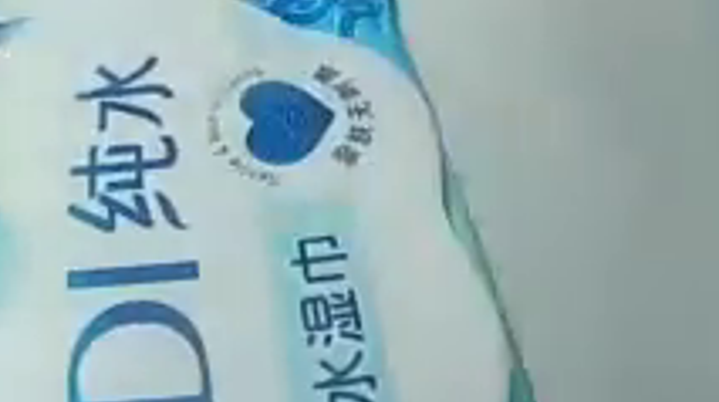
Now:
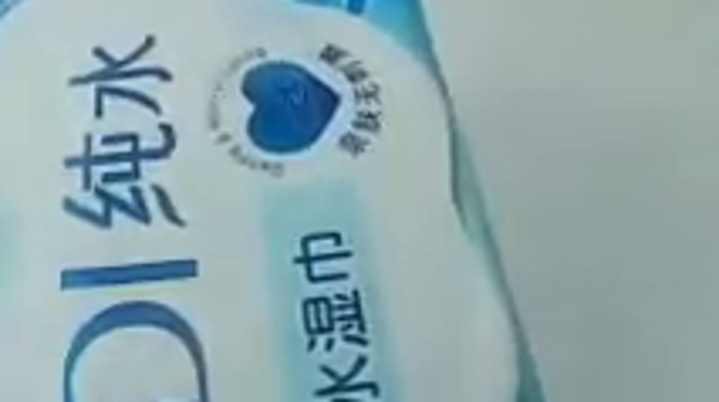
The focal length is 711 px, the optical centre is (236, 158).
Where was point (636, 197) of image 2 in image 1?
out of view
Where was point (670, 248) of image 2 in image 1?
out of view
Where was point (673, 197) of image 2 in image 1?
out of view
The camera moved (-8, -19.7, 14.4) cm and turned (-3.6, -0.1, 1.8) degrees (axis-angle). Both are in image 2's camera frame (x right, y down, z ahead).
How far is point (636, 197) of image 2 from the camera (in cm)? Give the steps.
Same point in image 1: out of view, so can't triangulate
Estimated depth ≈ 15.5 cm
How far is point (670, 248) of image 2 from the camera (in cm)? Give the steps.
Same point in image 1: out of view, so can't triangulate
Estimated depth ≈ 14.6 cm
